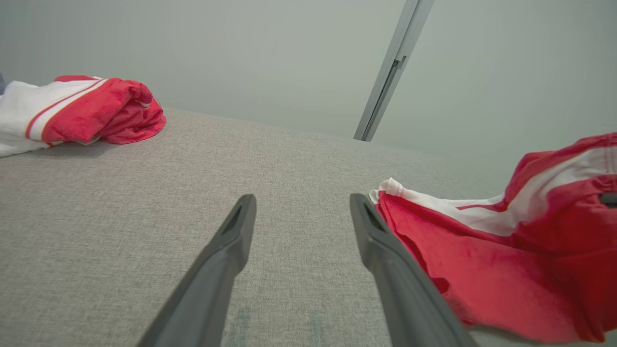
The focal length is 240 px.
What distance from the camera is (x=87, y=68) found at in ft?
1.873

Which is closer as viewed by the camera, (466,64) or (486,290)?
(486,290)

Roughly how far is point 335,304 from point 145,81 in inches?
28.21

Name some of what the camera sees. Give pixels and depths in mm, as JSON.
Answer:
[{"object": "garment", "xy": [506, 270], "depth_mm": 229}]

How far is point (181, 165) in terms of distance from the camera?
25.2 centimetres

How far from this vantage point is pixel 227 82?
2.059 feet

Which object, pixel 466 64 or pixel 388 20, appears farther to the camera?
pixel 466 64

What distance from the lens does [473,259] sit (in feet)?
0.758

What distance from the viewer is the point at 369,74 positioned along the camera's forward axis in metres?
0.650

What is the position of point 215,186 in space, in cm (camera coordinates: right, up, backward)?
(-9.3, -0.2, -23.6)

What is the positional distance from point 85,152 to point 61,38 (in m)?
0.555

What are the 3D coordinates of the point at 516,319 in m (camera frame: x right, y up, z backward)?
(0.173, -0.113, -0.189)

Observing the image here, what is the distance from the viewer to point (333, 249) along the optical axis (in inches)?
8.11

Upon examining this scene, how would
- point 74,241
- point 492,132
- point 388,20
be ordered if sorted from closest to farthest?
point 74,241
point 388,20
point 492,132

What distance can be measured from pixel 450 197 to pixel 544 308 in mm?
157

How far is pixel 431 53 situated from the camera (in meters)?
0.635

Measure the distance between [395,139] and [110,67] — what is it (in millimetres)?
830

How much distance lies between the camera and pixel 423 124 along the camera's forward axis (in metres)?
0.764
